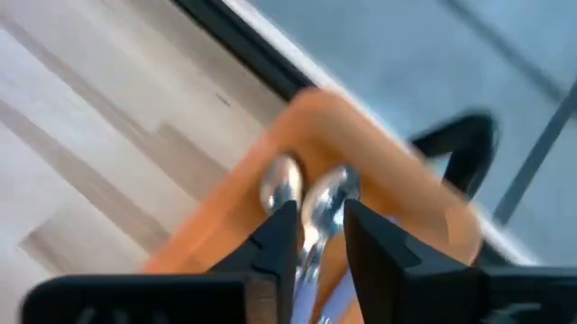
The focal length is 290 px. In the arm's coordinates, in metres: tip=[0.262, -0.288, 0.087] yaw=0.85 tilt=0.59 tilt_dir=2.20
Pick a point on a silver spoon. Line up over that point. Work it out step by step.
Silver spoon: pixel (281, 183)
Spot straight below the gripper: (288, 217)
Offset right in the picture ≈ -0.008 m
Offset up in the picture ≈ 0.021 m
Picture right, in the arm's axes = (cos(yaw), sin(yaw)) = (cos(0.85), sin(0.85)) = (0.660, 0.751)
Picture up, in the arm's axes = (-sin(yaw), cos(yaw)) = (-0.751, 0.660)
Move = offset right × picture right + offset up × picture up = -0.008 × (0.660, 0.751) + 0.021 × (-0.751, 0.660) = (-0.021, 0.008) m
New position = tip + move = (0.262, -0.288) + (-0.021, 0.008) = (0.241, -0.280) m
Length of the move = √((-0.021)² + 0.008²) = 0.022 m
Already lined up (within 0.02 m)? 0.022 ≥ 0.02, so no
